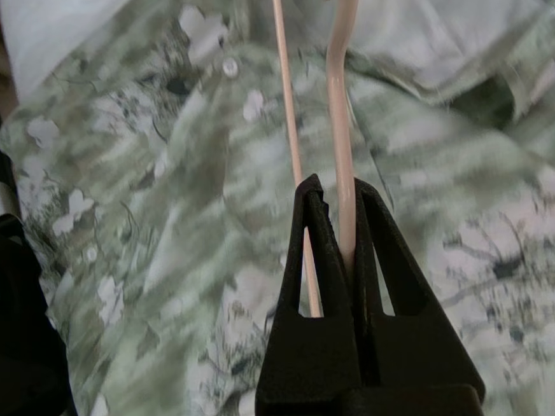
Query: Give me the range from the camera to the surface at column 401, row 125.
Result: 11.0 inches from the camera.
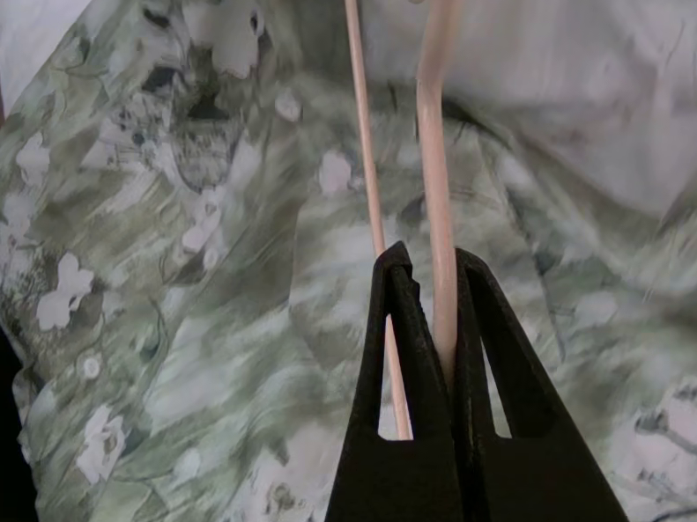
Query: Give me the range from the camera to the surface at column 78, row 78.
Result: 16.1 inches from the camera.
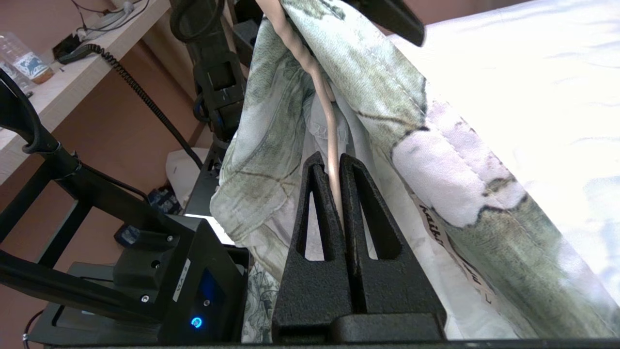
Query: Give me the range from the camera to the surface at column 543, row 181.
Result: 15.3 inches from the camera.
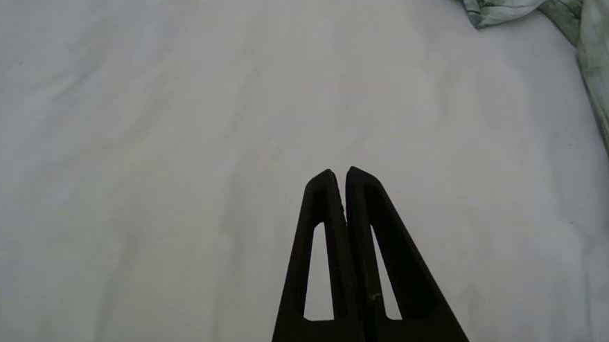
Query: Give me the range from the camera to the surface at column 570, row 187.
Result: 10.3 inches from the camera.
